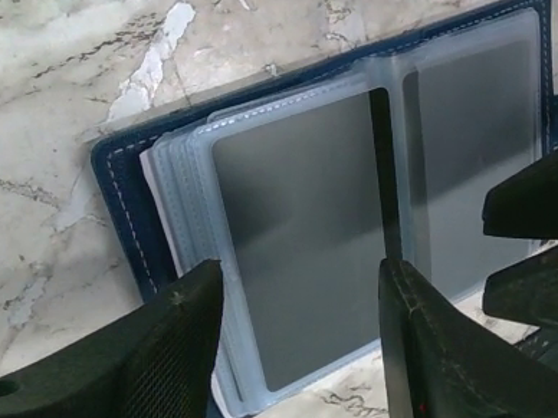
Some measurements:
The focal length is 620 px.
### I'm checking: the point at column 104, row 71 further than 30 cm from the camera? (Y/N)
N

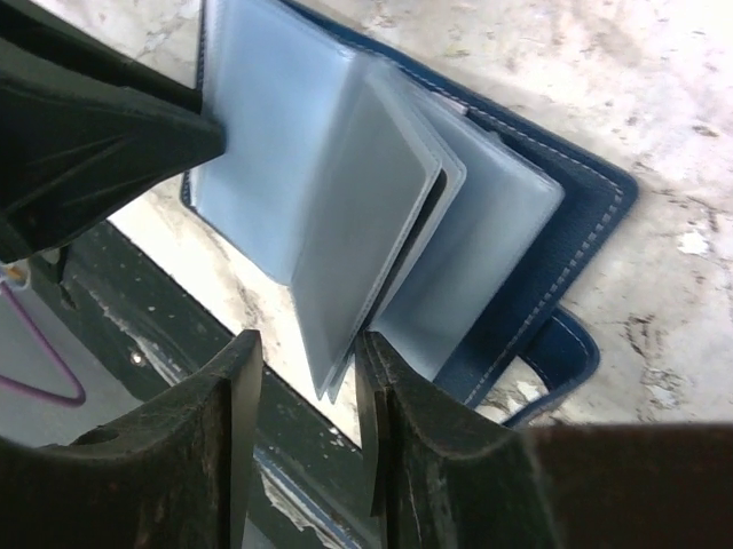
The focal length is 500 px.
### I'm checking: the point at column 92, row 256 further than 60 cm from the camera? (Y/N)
N

